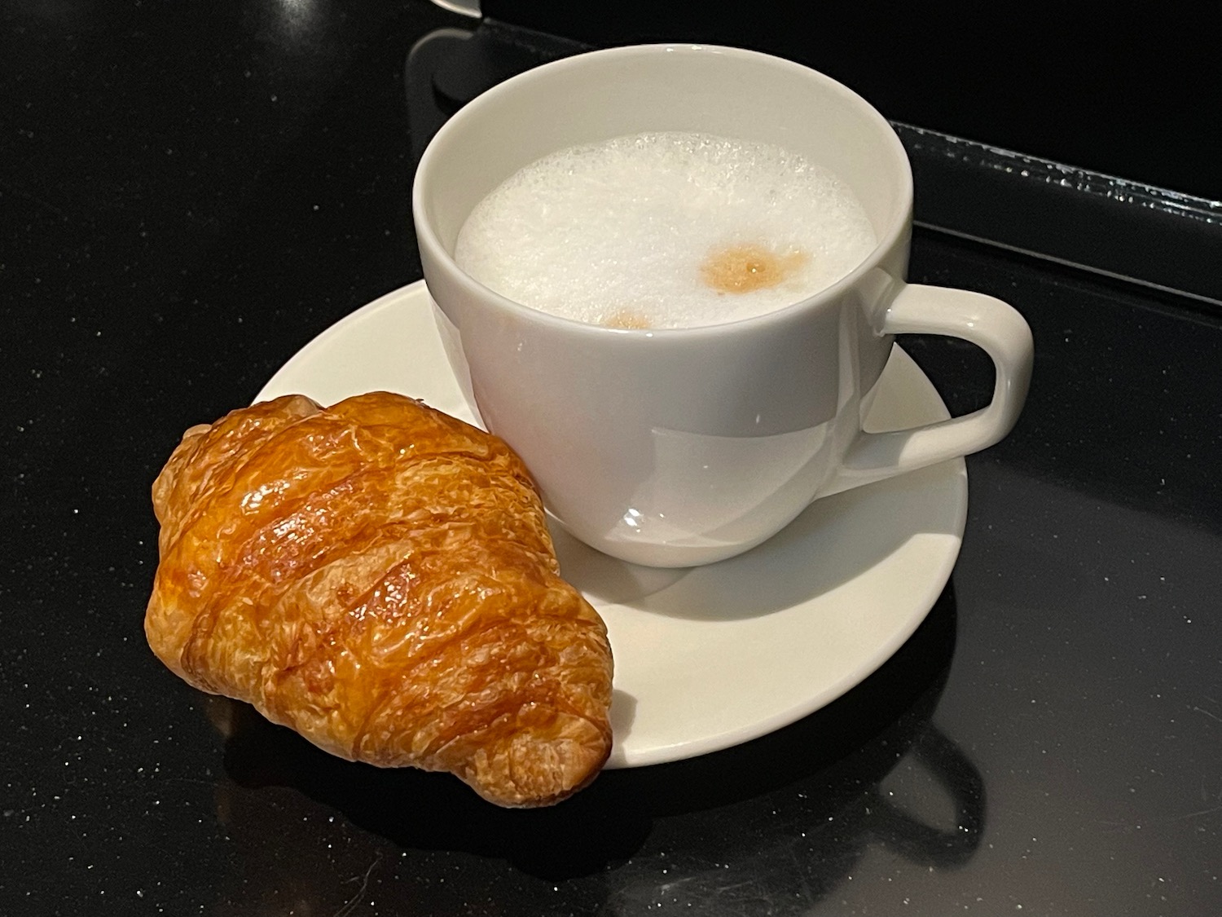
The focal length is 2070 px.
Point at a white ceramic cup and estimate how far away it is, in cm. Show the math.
Location: (696, 388)
Edge pixels: (437, 134), (921, 466)
Size in the image = √((921 − 437)² + (466 − 134)²) = 587 px
Physical size ≈ 11.5 cm
Depth = focal length × physical size ÷ size in the image = 2070 × 11.5 ÷ 587 = 40.6 cm
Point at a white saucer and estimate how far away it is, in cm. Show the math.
Location: (731, 606)
Edge pixels: (281, 371), (897, 645)
Size in the image = √((897 − 281)² + (645 − 371)²) = 674 px
Physical size ≈ 13.7 cm
Depth = focal length × physical size ÷ size in the image = 2070 × 13.7 ÷ 674 = 42.1 cm
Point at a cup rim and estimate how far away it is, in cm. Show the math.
Location: (661, 332)
Edge pixels: (412, 196), (911, 200)
Size in the image = √((911 − 412)² + (200 − 196)²) = 499 px
Physical size ≈ 9.5 cm
Depth = focal length × physical size ÷ size in the image = 2070 × 9.5 ÷ 499 = 39.4 cm
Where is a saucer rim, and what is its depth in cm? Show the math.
Location: (776, 716)
Edge pixels: (302, 349), (903, 642)
Size in the image = √((903 − 302)² + (642 − 349)²) = 669 px
Physical size ≈ 13.2 cm
Depth = focal length × physical size ÷ size in the image = 2070 × 13.2 ÷ 669 = 40.8 cm
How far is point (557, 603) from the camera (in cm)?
38.7
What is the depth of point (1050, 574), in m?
0.46
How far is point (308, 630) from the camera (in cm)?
37.9
